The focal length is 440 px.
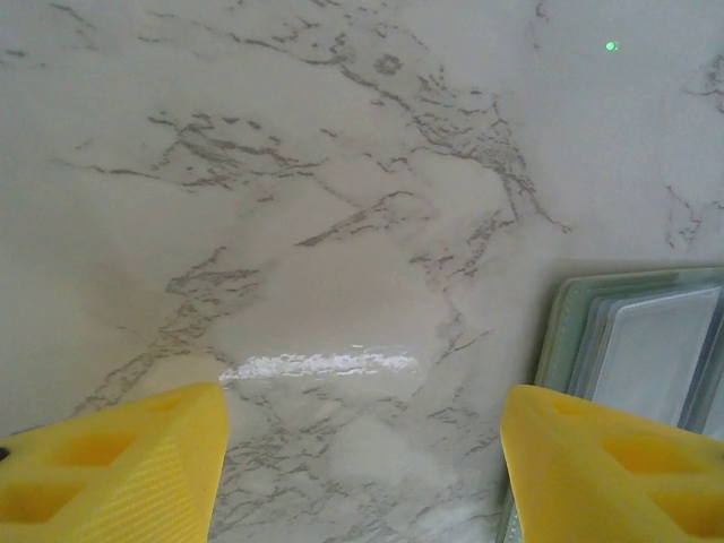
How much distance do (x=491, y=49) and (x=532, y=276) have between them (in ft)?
0.20

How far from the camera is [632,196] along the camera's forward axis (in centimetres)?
13.4

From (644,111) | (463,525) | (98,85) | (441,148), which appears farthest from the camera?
(463,525)

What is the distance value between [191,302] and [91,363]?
2.2 cm

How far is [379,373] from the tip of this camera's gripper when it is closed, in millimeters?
20

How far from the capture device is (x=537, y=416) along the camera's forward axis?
0.08 m

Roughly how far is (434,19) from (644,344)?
113mm

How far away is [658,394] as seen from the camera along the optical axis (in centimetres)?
15.0

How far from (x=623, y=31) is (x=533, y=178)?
0.04 meters

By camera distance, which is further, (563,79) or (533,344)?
(533,344)

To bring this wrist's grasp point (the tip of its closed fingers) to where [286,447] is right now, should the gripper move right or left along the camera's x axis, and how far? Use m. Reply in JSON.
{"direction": "left", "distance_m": 0.019}

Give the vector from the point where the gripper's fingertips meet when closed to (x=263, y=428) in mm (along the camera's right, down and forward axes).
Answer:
(-24, 8, 10)

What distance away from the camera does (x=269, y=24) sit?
3.14 inches

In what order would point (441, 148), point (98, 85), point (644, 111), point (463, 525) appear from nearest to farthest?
1. point (98, 85)
2. point (441, 148)
3. point (644, 111)
4. point (463, 525)

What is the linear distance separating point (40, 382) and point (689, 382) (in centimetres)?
19.5

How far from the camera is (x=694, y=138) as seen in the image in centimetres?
13.7

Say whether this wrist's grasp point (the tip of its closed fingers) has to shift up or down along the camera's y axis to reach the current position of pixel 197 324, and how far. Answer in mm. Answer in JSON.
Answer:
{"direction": "up", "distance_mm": 18}

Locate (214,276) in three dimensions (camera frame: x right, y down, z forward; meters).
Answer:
(-0.030, 0.001, 0.090)

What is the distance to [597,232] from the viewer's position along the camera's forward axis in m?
0.13

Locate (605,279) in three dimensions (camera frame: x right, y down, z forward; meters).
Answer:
(0.074, 0.003, 0.132)

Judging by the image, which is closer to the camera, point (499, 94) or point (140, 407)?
point (140, 407)

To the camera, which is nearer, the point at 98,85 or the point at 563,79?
the point at 98,85

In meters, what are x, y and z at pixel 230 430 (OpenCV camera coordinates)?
(-0.030, 0.037, 0.102)

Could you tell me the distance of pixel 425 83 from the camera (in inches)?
3.76

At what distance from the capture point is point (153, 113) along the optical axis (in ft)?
0.25

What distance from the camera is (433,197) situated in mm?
105

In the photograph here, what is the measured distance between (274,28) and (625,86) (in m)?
0.10
